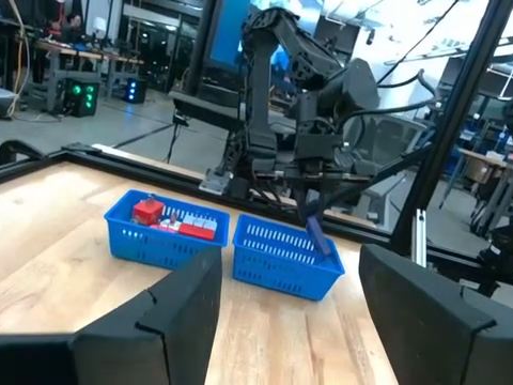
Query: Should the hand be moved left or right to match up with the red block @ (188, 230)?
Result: Left.
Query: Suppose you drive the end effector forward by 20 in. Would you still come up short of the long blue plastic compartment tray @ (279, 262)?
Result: No.
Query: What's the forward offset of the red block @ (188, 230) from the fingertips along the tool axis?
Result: 30.1 cm.
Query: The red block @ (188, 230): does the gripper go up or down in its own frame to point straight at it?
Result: Down.
